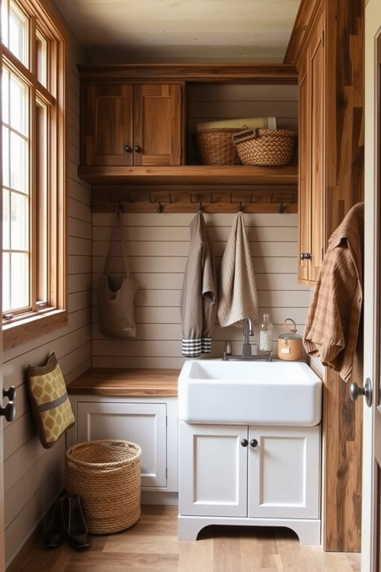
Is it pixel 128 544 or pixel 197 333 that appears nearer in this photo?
pixel 128 544

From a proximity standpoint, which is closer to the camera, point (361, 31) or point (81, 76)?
point (361, 31)

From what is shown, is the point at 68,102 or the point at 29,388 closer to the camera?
the point at 29,388

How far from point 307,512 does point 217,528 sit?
45cm

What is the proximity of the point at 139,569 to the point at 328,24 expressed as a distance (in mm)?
2305

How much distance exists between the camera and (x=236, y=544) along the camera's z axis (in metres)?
2.51

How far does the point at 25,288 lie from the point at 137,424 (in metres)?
0.92

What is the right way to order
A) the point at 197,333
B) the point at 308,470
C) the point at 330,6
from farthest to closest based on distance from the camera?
1. the point at 197,333
2. the point at 308,470
3. the point at 330,6

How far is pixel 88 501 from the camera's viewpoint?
2.51 m

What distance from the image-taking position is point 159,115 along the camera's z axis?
294 centimetres

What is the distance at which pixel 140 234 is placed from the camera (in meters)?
3.24

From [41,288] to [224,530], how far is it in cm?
145

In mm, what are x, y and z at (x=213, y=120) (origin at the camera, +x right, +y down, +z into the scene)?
(132, -955, 3193)

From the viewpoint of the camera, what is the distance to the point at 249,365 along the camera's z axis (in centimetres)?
297

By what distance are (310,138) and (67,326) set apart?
4.91ft

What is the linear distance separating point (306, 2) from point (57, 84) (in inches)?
46.8

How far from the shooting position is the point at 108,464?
251 centimetres

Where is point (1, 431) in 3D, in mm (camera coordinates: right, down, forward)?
(-508, 390, 1487)

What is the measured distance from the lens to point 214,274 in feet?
10.2

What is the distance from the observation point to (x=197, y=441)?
254 cm

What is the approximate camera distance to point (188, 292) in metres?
3.04

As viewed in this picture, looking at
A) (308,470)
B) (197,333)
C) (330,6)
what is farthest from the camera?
(197,333)

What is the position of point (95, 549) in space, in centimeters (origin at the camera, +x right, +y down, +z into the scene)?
(-42, 116, 243)
